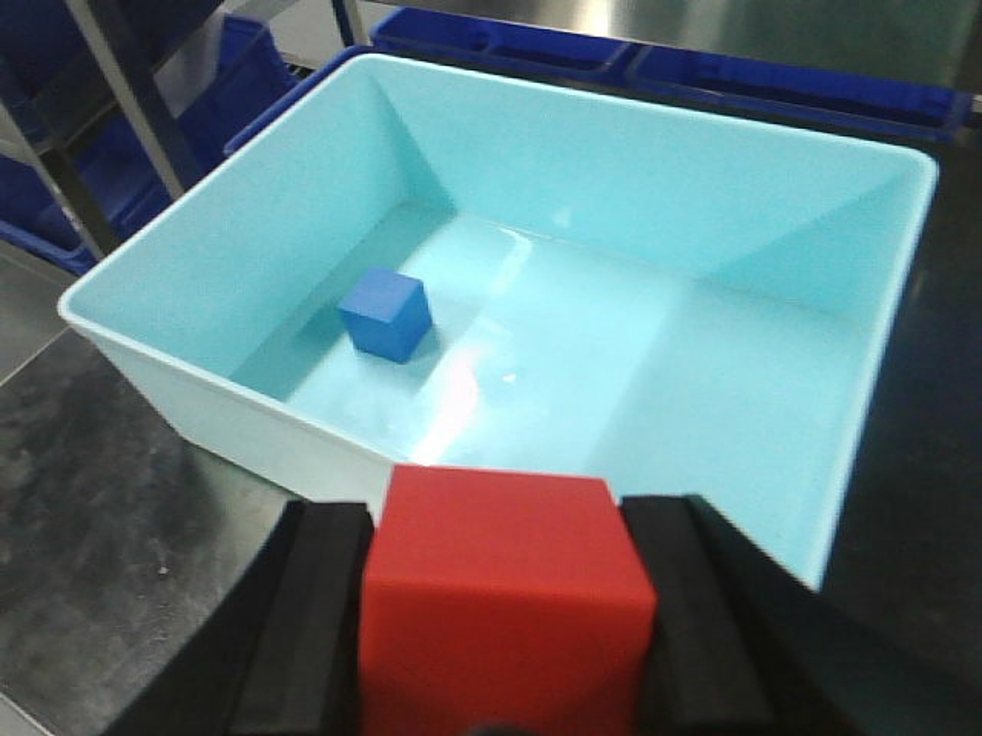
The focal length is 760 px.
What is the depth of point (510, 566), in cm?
9.1
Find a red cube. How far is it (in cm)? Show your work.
Pixel: (510, 601)
Edge pixels: (362, 601), (654, 601)
Size in the image = 654 - 362 = 292 px
True size: about 3.3 cm
Depth = focal length * true size / size in the image = 760 * 3.3 / 292 = 8.6 cm
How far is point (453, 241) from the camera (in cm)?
48.6
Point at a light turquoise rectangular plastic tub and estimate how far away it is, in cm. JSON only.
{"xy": [663, 284], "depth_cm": 43.4}
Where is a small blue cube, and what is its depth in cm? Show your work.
Pixel: (384, 310)
Edge pixels: (361, 350), (409, 278)
Size in the image = sqrt((409 - 361)^2 + (350 - 278)^2) = 87 px
True size: about 5.0 cm
Depth = focal length * true size / size in the image = 760 * 5.0 / 87 = 43.7 cm
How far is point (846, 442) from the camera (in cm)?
25.0
